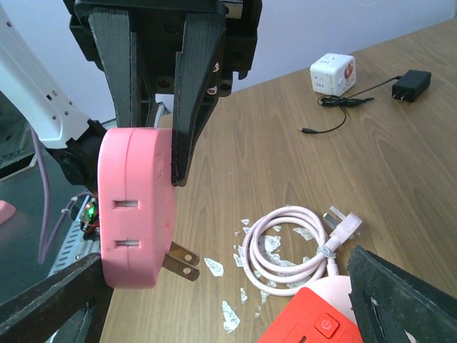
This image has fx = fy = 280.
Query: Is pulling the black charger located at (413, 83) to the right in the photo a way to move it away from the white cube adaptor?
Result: Yes
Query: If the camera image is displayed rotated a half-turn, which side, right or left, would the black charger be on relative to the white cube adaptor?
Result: Left
